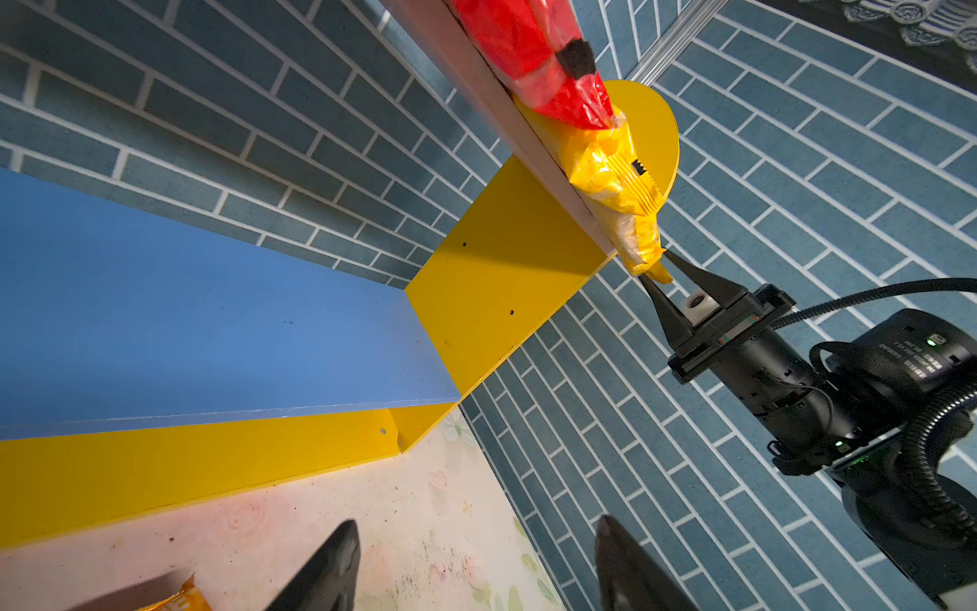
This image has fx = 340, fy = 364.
the blue board seen at column 164, row 325 forward separation from fingertips along the approach axis: 17.0 cm
fingertip-to-blue board seen at column 164, row 325 lateral offset: 22.6 cm left
